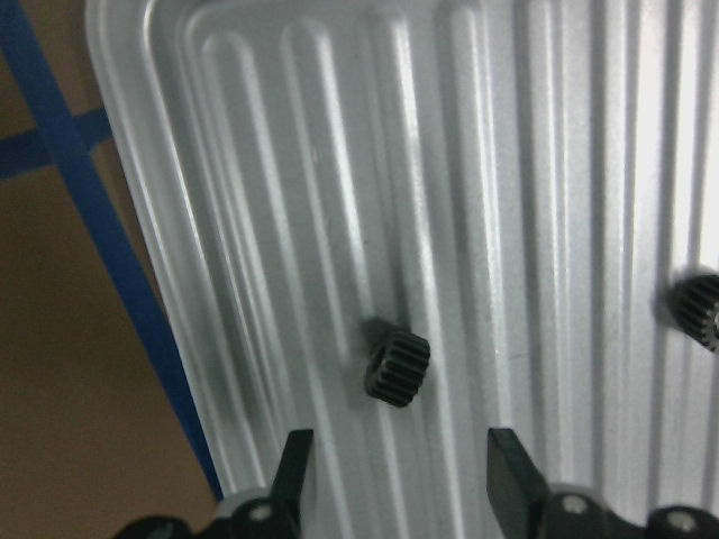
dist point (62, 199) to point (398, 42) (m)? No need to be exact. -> 0.10 m
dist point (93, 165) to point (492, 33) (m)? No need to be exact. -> 0.11 m
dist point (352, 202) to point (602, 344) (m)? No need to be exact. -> 0.09 m
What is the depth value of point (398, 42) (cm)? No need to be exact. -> 14 cm
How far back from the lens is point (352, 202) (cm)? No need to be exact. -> 15 cm
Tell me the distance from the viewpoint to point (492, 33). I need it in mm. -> 137 mm
